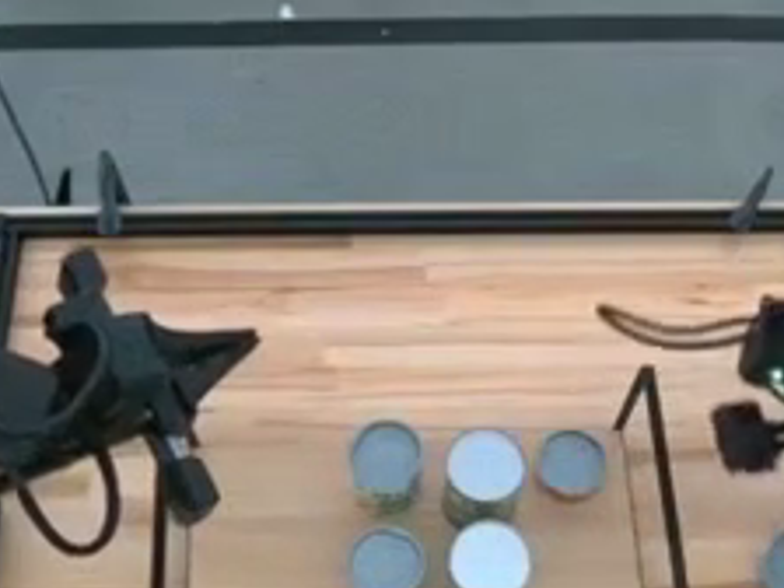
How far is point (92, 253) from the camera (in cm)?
68.7
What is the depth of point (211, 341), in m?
0.714
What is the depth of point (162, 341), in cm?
68.8
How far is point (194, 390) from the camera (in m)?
0.688
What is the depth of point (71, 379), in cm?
64.4
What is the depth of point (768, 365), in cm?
80.3
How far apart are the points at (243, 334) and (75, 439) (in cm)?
13.3
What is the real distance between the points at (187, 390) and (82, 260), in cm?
10.2
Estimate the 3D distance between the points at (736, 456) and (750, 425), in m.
0.030
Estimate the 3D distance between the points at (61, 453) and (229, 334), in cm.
13.2
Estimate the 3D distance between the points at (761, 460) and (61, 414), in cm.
54.0
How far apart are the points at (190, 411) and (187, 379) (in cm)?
2.3
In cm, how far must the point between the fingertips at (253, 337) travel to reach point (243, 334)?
1.0
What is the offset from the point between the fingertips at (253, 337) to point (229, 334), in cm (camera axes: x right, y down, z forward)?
-1.4, -0.2, -1.3
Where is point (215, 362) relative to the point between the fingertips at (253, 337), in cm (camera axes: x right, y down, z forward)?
-2.1, 1.7, -2.6
